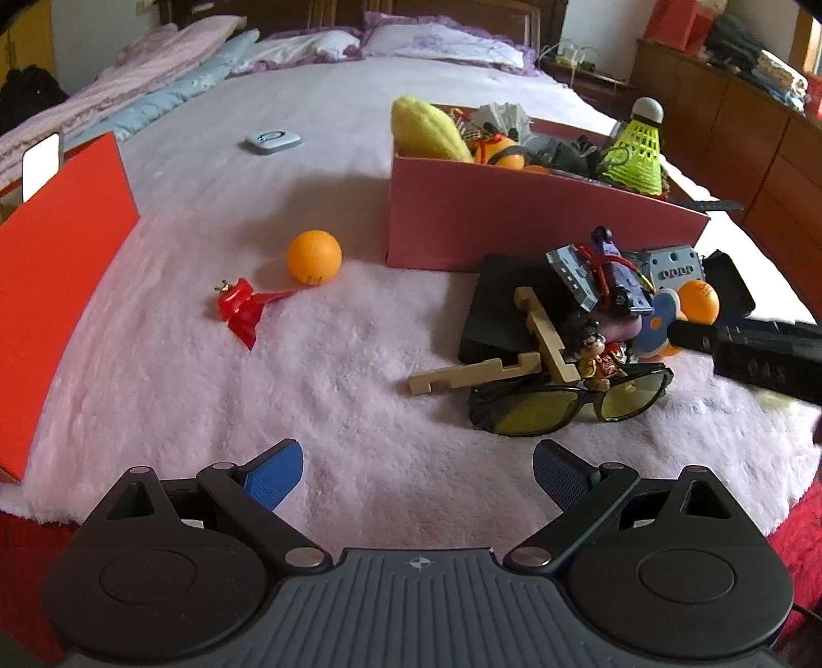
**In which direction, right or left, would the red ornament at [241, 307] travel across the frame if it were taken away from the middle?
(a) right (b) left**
(b) left

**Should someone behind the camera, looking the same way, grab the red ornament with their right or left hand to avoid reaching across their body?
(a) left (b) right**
(a) left

